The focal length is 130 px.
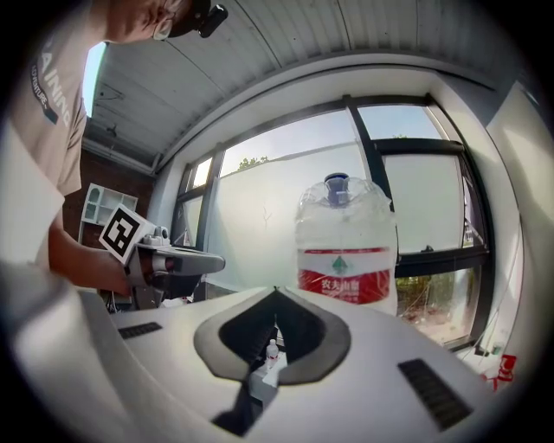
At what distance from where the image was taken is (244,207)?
1.242 m

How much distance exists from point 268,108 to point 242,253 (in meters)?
1.524

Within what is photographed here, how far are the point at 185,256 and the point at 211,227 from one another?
55.63 inches

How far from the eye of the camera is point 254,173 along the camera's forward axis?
1273 mm

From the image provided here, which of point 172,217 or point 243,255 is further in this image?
point 172,217

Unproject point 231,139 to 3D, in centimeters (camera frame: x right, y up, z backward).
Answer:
(-65.4, 115.0, -158.4)

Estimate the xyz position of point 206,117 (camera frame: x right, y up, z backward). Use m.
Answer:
(-0.911, 1.329, -1.261)

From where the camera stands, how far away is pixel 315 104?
105.5cm

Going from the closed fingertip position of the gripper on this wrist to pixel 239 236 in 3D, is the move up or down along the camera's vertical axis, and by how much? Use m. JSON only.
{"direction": "down", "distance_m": 0.084}

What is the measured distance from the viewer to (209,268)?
181mm

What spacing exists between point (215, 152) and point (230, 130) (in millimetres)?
393

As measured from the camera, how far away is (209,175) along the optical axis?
1.513 metres

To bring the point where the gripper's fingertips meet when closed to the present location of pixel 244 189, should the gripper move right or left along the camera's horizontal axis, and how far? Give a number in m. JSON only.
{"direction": "left", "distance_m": 0.342}

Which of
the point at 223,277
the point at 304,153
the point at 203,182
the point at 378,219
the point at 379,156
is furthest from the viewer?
the point at 203,182

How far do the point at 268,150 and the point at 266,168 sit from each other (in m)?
0.247

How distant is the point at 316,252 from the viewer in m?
0.242

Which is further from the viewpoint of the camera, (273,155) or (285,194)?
(273,155)

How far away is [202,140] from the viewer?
1.540 metres

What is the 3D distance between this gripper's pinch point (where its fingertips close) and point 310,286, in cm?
16.9

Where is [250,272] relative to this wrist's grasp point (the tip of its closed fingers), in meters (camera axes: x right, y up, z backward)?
(-0.235, -0.387, -0.968)

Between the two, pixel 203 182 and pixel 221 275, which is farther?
pixel 203 182

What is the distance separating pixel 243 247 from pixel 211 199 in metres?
0.790

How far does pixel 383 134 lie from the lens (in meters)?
0.789

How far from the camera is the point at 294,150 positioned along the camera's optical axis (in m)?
1.126

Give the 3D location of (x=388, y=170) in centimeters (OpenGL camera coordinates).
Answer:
(76.7, 36.6, -71.9)

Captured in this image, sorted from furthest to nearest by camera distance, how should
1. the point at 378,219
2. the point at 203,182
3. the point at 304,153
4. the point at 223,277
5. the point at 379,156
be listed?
the point at 203,182
the point at 223,277
the point at 304,153
the point at 379,156
the point at 378,219

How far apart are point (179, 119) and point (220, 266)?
2423mm
